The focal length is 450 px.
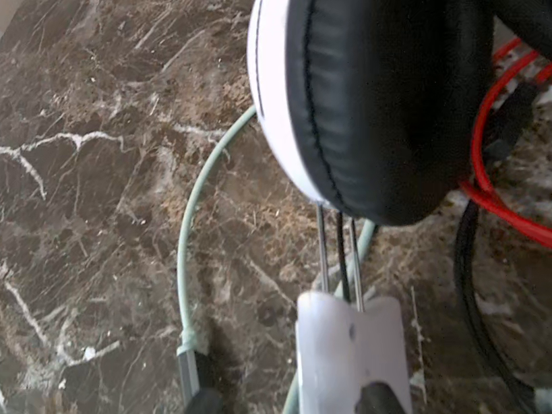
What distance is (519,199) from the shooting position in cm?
15.4

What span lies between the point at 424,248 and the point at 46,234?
27.1 cm

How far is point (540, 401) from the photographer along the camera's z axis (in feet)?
0.42

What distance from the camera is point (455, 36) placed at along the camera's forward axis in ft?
0.45

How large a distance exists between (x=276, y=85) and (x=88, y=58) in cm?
33.8

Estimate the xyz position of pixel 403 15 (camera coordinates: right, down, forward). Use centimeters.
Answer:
(3.2, -4.5, 10.7)

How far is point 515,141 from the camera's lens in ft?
0.50

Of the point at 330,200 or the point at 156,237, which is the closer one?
the point at 330,200

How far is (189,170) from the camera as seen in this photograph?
261mm

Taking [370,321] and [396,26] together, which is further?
[370,321]

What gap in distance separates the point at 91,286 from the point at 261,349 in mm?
133

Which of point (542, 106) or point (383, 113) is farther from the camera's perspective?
point (542, 106)

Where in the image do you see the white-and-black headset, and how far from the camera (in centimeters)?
[381,31], 10.0 centimeters

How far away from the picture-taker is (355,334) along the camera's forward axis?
11.9 cm

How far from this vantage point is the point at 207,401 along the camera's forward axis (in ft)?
0.30

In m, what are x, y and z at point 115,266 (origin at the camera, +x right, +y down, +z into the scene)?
(-0.092, 0.030, 0.272)

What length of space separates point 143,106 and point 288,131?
0.22 meters

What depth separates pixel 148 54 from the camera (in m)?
0.34
